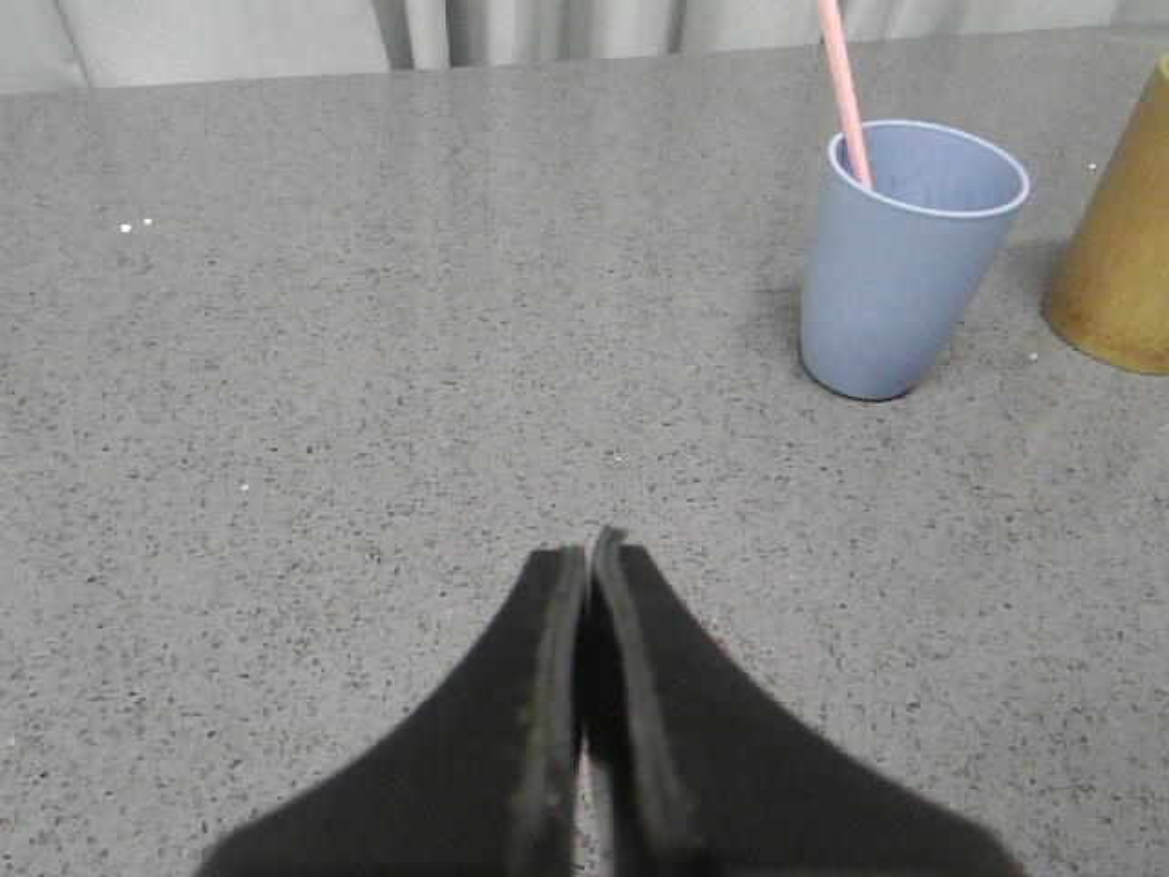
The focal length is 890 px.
Does the blue cup at pixel (903,251) have a width below 11 cm?
Yep.
Considering the location of the pale pink chopstick at pixel (859,137), what displacement along the camera's left/right, up/down and forward/back would the blue cup at pixel (903,251) need to reach it?
0.8 cm to the left; 5.1 cm up; 2.8 cm forward.
